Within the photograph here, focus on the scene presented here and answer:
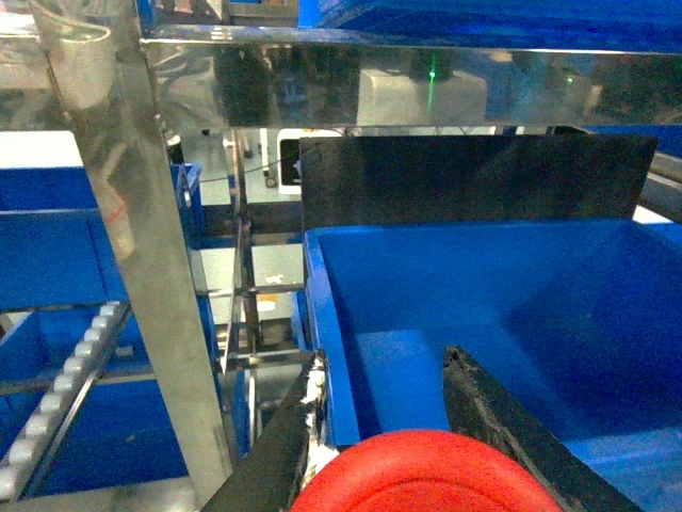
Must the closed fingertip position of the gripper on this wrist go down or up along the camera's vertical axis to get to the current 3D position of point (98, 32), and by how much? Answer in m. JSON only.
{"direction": "up", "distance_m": 0.112}

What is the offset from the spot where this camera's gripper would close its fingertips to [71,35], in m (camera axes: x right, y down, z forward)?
(-0.115, -0.110, 0.064)

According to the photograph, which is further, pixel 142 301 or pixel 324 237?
pixel 324 237

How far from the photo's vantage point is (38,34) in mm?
163

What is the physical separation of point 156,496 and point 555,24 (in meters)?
0.493

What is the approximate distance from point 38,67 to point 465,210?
0.484 m

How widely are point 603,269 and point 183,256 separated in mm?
611

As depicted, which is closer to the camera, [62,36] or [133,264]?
[62,36]

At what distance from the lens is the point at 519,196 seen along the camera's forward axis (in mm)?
571

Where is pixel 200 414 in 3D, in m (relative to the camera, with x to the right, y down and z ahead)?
(-0.106, 0.107, 0.307)

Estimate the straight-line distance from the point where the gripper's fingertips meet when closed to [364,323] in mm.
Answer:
512

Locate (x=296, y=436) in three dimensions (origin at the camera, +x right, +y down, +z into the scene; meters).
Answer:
(-0.009, 0.028, 0.069)

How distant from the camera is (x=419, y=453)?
6.3 centimetres

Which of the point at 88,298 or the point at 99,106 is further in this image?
the point at 88,298

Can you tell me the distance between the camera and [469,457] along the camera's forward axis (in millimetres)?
65

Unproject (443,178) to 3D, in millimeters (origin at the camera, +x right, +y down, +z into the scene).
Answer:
(119, -109, 542)

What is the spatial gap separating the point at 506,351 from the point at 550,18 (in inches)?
17.72

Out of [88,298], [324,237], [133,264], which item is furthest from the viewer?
[88,298]

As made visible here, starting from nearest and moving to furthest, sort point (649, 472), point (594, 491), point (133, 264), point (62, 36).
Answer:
point (594, 491) < point (62, 36) < point (133, 264) < point (649, 472)

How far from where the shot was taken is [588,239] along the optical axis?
0.600 metres

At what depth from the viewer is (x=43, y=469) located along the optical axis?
0.456m

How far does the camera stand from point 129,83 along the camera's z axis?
0.176 metres

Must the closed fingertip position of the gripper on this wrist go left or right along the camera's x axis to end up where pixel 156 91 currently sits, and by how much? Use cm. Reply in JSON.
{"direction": "left", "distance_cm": 9.0}

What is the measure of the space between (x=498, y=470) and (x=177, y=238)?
0.194m

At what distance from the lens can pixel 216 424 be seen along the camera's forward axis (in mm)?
316

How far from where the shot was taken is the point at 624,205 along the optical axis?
0.611 metres

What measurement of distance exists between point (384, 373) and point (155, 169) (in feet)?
1.382
